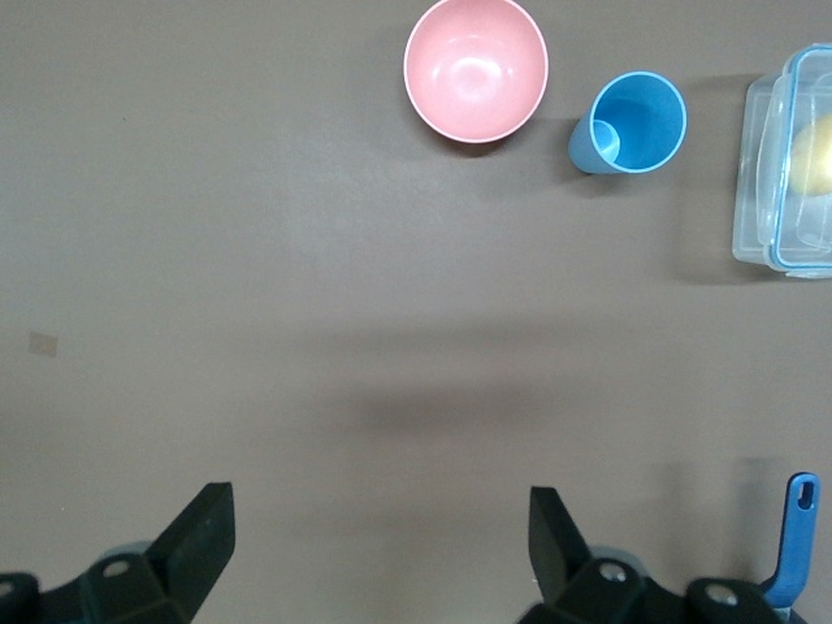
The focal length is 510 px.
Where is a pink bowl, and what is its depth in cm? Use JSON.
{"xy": [475, 52], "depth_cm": 50.4}
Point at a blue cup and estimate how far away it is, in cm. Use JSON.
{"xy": [633, 126], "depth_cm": 49.9}
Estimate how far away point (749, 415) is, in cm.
57.6
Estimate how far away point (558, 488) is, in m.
0.583
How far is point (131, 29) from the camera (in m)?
0.512
